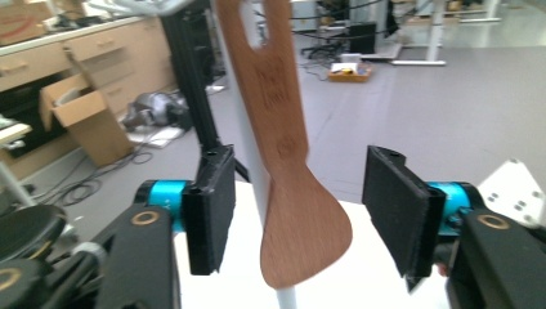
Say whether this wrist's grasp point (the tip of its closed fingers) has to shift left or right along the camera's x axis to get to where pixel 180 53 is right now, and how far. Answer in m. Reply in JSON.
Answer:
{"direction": "left", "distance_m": 0.389}

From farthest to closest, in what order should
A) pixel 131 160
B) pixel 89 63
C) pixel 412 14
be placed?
pixel 412 14 > pixel 89 63 > pixel 131 160

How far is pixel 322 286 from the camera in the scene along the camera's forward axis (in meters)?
0.42

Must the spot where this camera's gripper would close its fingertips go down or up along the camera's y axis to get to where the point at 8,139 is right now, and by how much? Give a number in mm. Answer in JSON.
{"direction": "up", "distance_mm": 67}

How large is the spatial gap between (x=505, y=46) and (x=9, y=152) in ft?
15.08

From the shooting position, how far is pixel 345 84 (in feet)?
8.77

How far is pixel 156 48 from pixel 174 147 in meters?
1.39

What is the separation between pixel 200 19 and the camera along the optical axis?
11.633 ft

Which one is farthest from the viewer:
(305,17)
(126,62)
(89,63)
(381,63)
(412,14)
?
(412,14)

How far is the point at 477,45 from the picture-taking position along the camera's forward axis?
3139 millimetres

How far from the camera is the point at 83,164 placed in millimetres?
2125

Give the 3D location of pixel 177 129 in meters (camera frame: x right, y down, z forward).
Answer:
(-0.796, -0.208, 2.313)

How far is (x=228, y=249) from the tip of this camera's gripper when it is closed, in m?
0.44

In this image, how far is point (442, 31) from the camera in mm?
3847

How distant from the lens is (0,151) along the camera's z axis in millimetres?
1936

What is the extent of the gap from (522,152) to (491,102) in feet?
2.16

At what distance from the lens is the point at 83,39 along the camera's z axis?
2221 mm

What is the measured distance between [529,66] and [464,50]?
2.312 feet

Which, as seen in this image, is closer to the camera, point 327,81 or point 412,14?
point 327,81

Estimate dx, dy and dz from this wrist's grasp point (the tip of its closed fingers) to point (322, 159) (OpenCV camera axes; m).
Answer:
(0.294, 0.020, 1.614)

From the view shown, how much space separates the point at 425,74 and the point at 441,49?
889 mm

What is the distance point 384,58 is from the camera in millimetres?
3067

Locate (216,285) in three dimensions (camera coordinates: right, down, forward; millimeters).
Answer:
(-92, 214, 455)

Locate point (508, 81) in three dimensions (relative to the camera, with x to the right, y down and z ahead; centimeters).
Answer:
(191.5, -59.4, 226.2)

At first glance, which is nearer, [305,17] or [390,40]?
[390,40]

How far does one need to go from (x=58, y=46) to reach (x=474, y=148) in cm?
294.0

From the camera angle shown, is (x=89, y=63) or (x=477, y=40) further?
(x=477, y=40)
